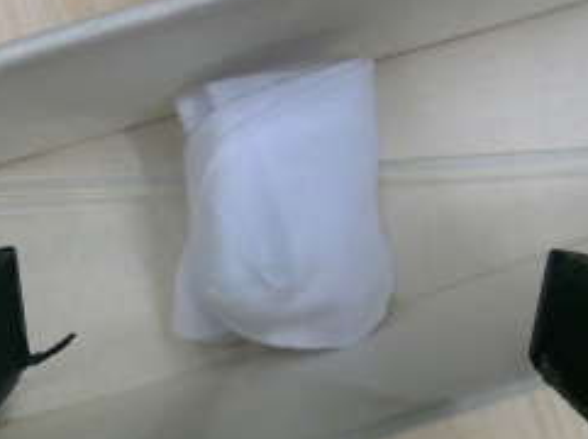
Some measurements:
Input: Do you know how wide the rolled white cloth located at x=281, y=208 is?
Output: 6.3 centimetres
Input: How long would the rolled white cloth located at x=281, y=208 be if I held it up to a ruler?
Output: 9.0 centimetres
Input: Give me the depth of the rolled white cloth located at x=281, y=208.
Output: 16.2 centimetres
